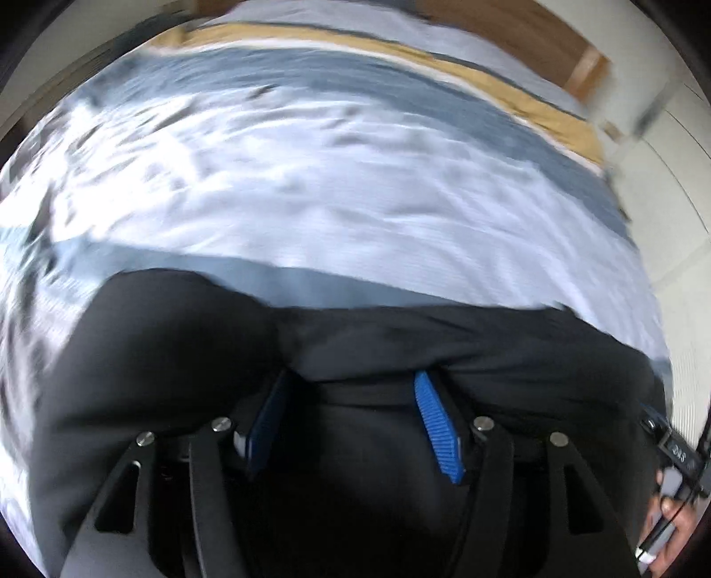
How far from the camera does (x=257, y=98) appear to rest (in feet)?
0.984

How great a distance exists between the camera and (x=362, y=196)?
0.251 m

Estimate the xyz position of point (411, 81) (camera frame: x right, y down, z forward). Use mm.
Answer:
(126, -465, 433)

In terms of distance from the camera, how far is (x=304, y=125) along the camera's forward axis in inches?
11.25

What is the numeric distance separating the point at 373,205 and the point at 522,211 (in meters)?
0.227

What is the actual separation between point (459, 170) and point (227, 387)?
35.4cm

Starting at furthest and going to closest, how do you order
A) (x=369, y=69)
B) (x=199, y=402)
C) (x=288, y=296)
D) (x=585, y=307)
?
(x=369, y=69)
(x=585, y=307)
(x=288, y=296)
(x=199, y=402)

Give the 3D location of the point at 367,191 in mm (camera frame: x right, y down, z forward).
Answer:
(15, -107, 255)

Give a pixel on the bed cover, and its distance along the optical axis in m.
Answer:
(333,177), 0.253 m

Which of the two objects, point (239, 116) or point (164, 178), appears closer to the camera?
point (164, 178)

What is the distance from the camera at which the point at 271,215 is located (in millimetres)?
220

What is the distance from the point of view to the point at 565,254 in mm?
297

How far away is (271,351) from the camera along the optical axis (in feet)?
0.414

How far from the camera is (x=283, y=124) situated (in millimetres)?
280

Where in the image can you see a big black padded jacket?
[177,355]

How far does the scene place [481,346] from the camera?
12.7 centimetres

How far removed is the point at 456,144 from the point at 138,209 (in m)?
0.418

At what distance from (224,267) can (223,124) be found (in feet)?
0.716

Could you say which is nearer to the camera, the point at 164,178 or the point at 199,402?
the point at 199,402
